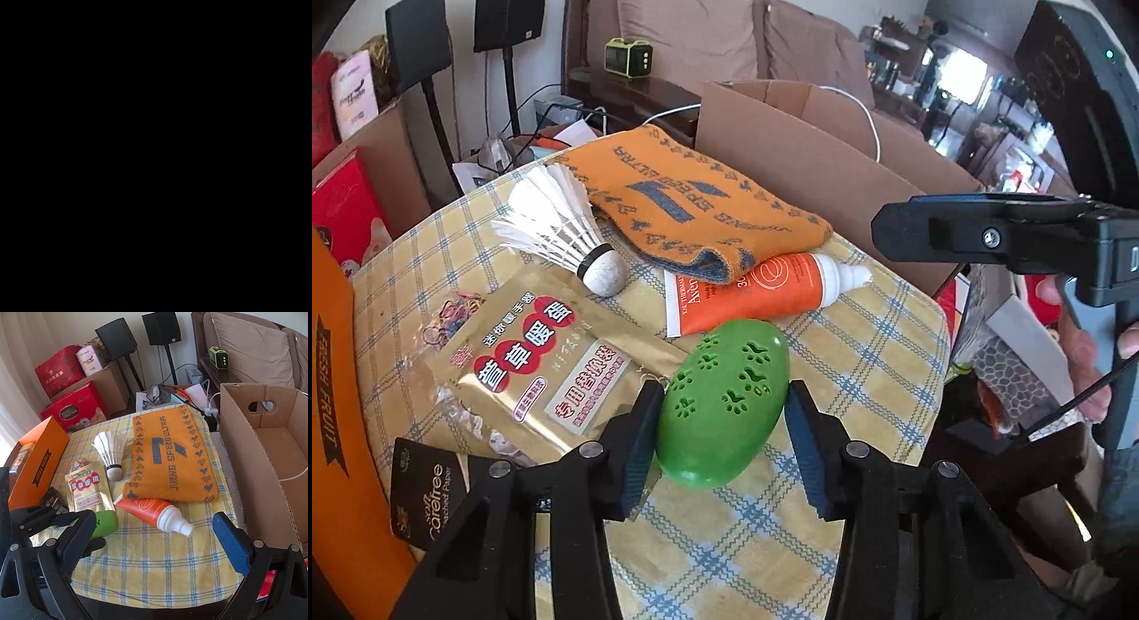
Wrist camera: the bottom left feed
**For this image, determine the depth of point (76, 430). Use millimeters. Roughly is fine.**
716 millimeters

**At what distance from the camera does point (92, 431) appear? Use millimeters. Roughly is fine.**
381 millimeters

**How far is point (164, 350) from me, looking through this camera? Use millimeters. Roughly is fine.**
761 millimeters

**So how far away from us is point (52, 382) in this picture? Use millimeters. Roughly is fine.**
547 millimeters

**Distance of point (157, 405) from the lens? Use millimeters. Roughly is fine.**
604 millimeters

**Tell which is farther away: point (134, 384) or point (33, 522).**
point (134, 384)

